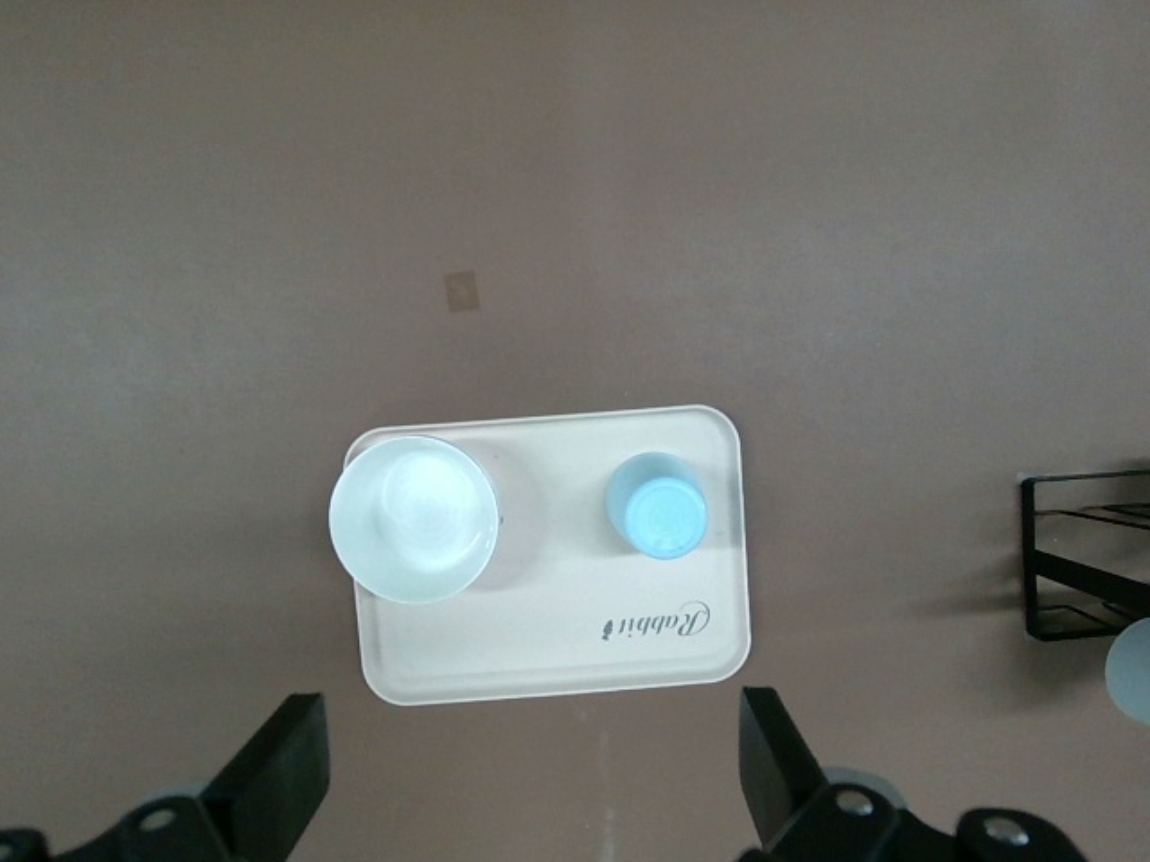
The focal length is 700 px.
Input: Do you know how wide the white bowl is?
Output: 0.118 m
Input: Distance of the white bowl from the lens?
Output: 0.532 m
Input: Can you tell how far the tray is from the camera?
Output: 0.557 m
